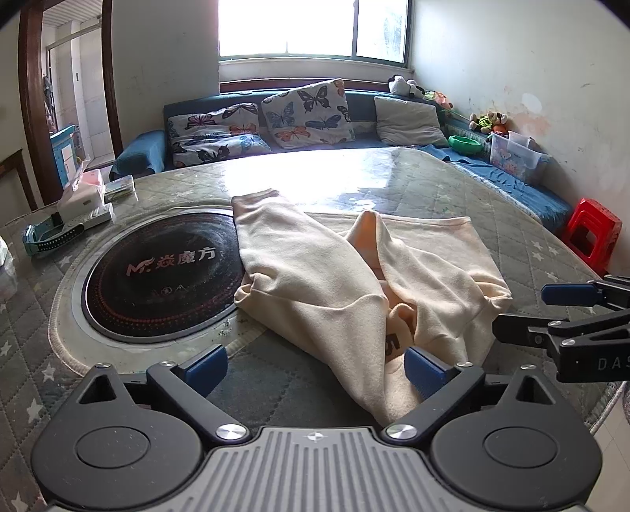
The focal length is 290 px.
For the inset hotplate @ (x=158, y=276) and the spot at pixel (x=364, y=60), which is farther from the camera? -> the spot at pixel (x=364, y=60)
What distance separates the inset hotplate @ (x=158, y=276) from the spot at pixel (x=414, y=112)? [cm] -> 231.9 centimetres
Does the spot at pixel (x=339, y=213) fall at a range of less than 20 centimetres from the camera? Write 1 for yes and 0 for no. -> 0
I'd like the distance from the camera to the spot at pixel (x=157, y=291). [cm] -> 26.8 centimetres
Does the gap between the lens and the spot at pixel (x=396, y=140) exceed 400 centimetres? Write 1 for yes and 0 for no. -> 0
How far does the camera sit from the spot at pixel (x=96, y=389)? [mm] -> 71 millimetres
